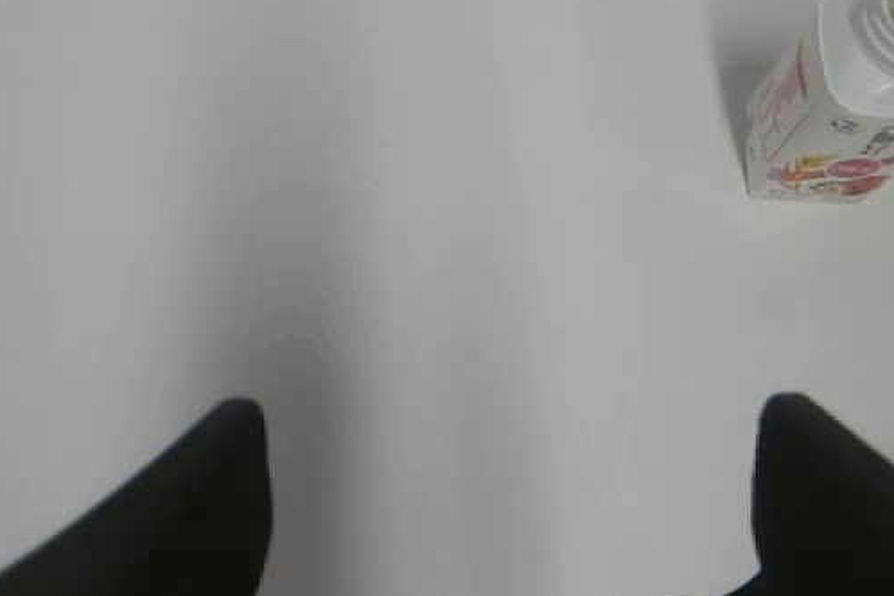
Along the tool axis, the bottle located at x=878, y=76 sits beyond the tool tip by 217 mm.
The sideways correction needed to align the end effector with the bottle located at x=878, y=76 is 134 mm right.
